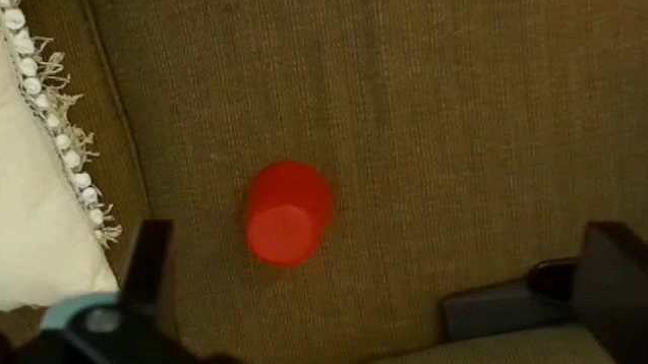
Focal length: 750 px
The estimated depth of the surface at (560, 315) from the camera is 27.8in.
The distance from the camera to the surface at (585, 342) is 26.7in.
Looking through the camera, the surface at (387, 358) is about 28.8in away.
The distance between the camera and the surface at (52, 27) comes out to 24.5in.
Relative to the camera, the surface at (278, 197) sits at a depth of 24.0in.
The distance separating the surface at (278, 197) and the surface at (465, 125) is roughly 7.0in.
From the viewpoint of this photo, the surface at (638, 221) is 27.6in away.
